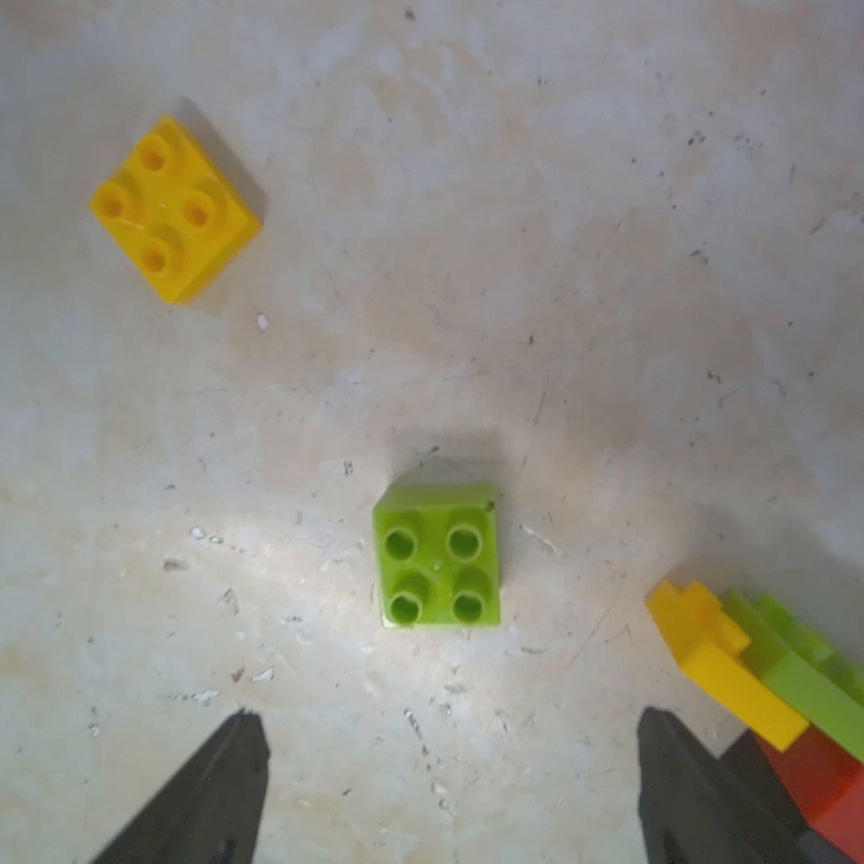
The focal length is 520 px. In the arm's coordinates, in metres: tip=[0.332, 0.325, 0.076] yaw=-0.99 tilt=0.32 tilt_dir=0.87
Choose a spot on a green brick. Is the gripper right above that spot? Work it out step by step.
Green brick: at (430, 522)
Going straight down, the gripper lands at: (473, 610)
Gap right in the image ~ -0.012 m
Gap up in the image ~ 0.020 m
Image right, in the arm's axes = (cos(yaw), sin(yaw)) = (cos(-0.99), sin(-0.99)) = (0.549, -0.836)
Image up, in the arm's axes = (-sin(yaw), cos(yaw)) = (0.836, 0.549)
Move = gap right * image right + gap up * image up = -0.012 * (0.549, -0.836) + 0.020 * (0.836, 0.549) = (0.010, 0.021) m
Goal = tip + move = (0.332, 0.325) + (0.010, 0.021) = (0.342, 0.346) m
Distance to move = sqrt(0.010**2 + 0.021**2) = 0.023 m
Lined up (within 0.02 m)? 0.023 >= 0.02, so no
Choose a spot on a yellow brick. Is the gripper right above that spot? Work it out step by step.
Yellow brick: at (166, 205)
Going straight down, the gripper lands at: (473, 610)
Gap right in the image ~ -0.081 m
Gap up in the image ~ 0.096 m
Image right, in the arm's axes = (cos(yaw), sin(yaw)) = (cos(-0.99), sin(-0.99)) = (0.549, -0.836)
Image up, in the arm's axes = (-sin(yaw), cos(yaw)) = (0.836, 0.549)
Move = gap right * image right + gap up * image up = -0.081 * (0.549, -0.836) + 0.096 * (0.836, 0.549) = (0.036, 0.120) m
Goal = tip + move = (0.332, 0.325) + (0.036, 0.120) = (0.368, 0.445) m
Distance to move = sqrt(0.036**2 + 0.120**2) = 0.125 m
Lined up (within 0.02 m)? 0.125 >= 0.02, so no
